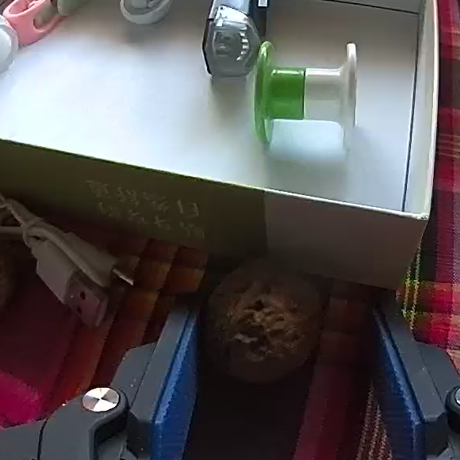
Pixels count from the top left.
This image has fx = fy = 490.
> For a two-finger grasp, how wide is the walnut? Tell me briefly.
From the image, the width of the walnut is estimated at 2.8 centimeters.
